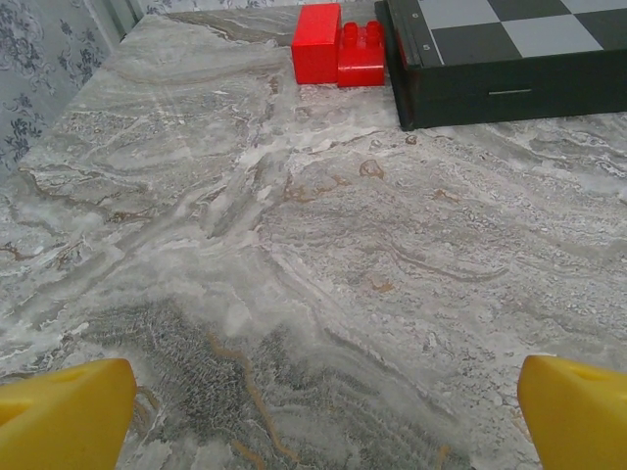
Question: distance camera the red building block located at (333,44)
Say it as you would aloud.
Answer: Twenty-five centimetres

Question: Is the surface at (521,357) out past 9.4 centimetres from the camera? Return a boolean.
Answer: True

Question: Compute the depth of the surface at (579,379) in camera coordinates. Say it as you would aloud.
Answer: Eight centimetres

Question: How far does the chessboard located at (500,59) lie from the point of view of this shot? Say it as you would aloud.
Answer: Twenty centimetres

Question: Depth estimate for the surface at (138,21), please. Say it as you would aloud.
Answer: Forty-two centimetres

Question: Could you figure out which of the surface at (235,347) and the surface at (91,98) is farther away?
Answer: The surface at (91,98)

